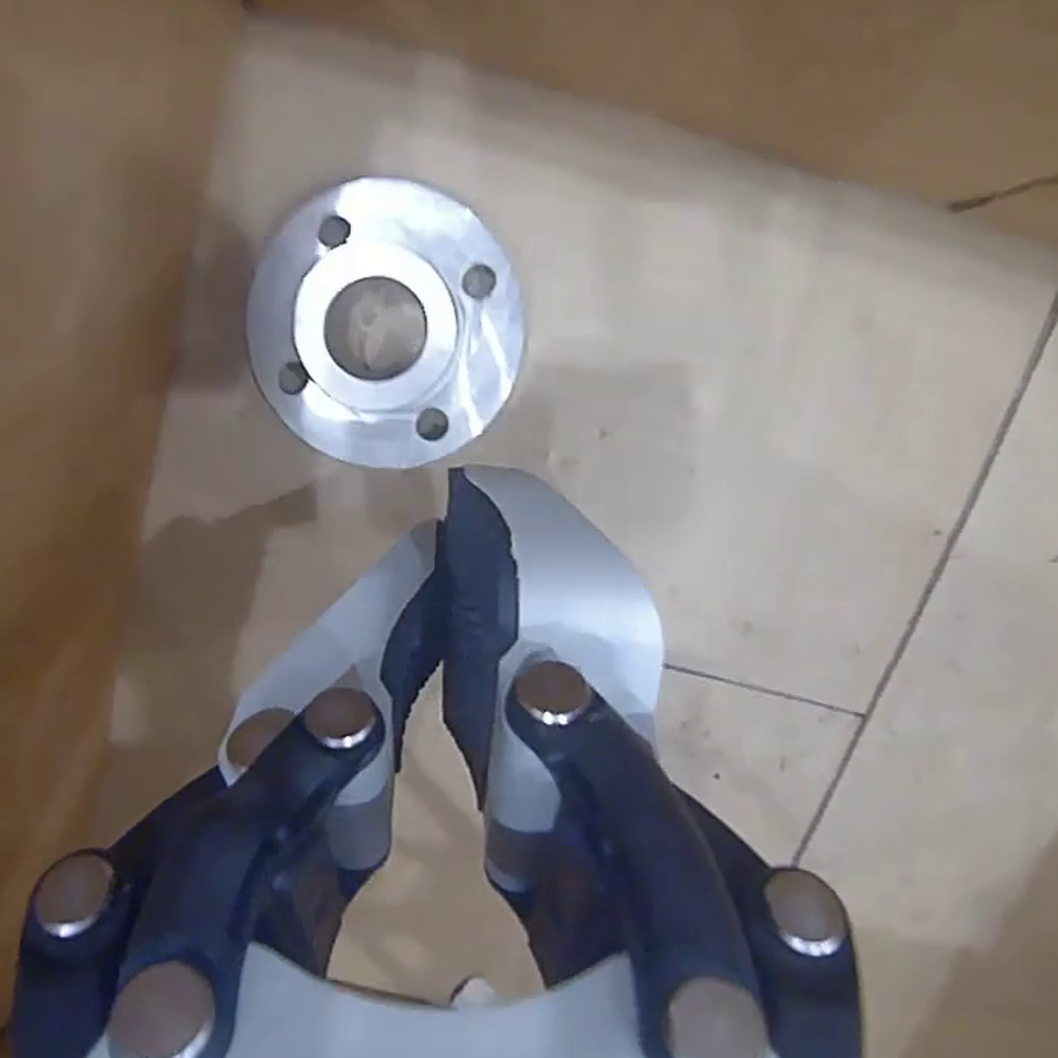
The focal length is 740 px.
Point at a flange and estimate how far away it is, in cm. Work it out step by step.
Location: (389, 320)
Edge pixels: (385, 177), (385, 467)
Size in pixels = 467 − 177 = 290 px
Actual size ≈ 5.8 cm
Depth = focal length × actual size ÷ size in pixels = 740 × 5.8 ÷ 290 = 14.8 cm
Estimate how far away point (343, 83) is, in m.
0.142
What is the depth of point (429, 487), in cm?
16.2
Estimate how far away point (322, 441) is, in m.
0.157
